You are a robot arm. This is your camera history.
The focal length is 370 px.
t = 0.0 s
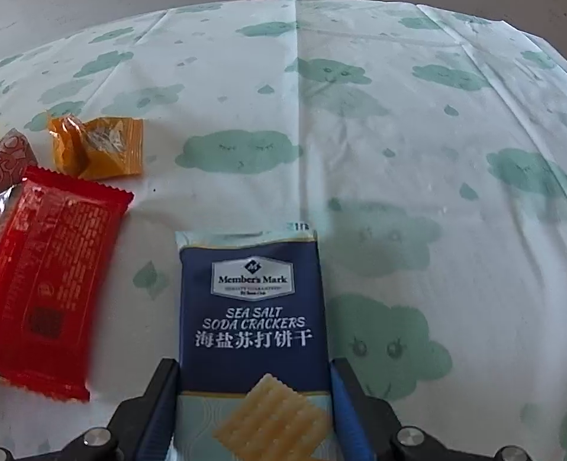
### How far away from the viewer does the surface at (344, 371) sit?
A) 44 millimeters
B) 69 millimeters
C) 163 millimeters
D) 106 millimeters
D

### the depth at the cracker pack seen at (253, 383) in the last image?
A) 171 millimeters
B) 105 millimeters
B

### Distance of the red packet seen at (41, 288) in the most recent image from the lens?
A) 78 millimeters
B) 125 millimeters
B

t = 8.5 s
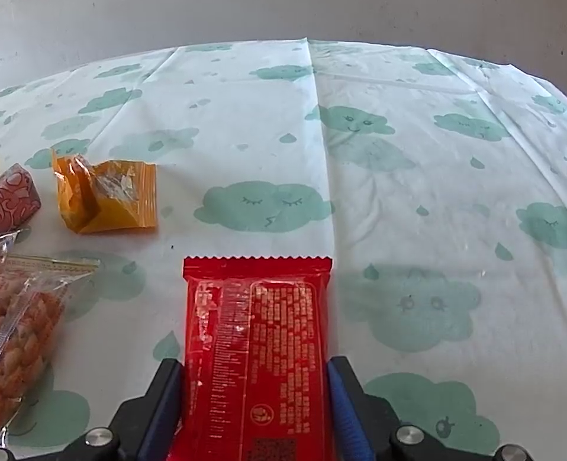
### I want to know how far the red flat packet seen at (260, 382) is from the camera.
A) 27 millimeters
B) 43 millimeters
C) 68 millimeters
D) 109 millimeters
D

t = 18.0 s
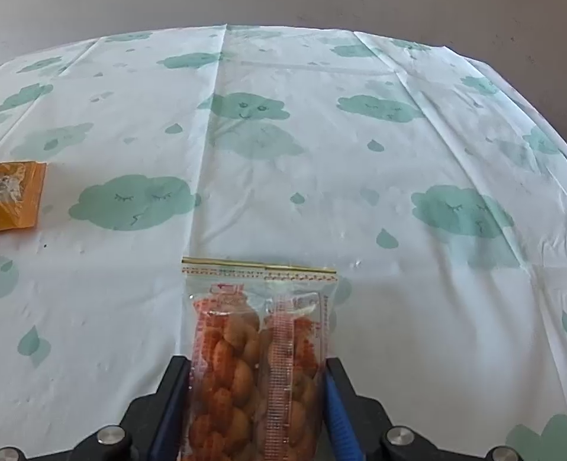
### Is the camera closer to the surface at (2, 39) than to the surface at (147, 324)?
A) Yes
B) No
B

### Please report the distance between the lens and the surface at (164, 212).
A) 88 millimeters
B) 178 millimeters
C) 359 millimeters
B

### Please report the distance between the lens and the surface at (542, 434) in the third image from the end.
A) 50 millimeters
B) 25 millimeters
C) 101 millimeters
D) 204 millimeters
C

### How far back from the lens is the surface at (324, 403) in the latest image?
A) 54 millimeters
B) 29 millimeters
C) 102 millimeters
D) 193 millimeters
C

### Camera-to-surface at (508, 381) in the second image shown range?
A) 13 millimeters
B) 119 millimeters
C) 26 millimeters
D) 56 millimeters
B

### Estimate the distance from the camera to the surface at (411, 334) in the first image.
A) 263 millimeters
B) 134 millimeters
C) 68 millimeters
B

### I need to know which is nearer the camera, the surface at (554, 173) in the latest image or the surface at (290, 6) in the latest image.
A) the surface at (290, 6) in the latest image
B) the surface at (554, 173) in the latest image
B

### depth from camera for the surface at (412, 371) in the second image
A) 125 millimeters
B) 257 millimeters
A

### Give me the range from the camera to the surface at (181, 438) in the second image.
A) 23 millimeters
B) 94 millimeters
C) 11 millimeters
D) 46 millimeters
B

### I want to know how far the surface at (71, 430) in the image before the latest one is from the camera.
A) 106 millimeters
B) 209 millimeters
A

